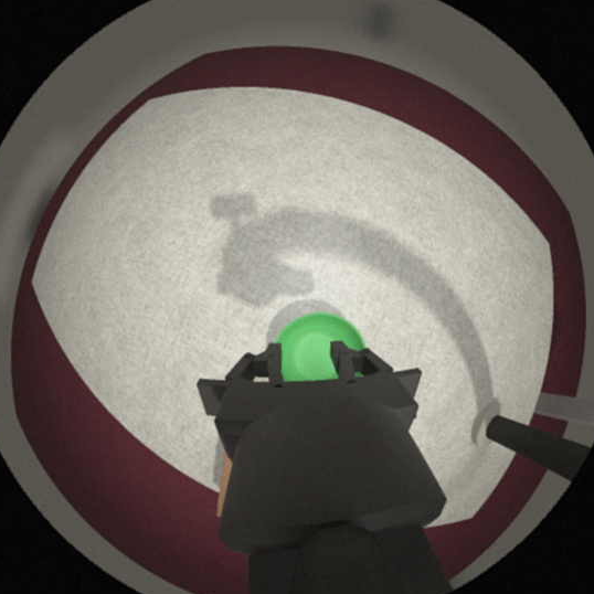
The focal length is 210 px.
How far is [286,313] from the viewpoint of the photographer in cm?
25.5

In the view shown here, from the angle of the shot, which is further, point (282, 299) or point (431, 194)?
point (431, 194)

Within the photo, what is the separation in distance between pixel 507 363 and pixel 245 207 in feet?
1.809

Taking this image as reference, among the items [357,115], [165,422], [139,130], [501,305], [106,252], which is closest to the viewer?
[165,422]

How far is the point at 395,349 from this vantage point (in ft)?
0.806

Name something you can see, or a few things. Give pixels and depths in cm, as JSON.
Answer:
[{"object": "bowl", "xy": [315, 346], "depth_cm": 24.4}]

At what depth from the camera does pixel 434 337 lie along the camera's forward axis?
247 mm

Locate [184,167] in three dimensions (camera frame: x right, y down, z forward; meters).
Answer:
(-0.216, -0.252, 0.303)

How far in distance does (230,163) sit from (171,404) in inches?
15.91

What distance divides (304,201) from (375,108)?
6.511 feet

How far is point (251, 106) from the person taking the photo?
33.7 cm

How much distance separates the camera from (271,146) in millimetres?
306

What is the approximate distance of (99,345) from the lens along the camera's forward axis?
24.8 cm

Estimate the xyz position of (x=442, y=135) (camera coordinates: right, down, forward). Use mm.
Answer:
(1408, -1567, 1199)

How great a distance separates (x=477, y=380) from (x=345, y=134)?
51.2cm

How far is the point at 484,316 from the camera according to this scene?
25.0cm

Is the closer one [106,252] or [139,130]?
[106,252]

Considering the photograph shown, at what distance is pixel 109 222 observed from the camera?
0.950ft
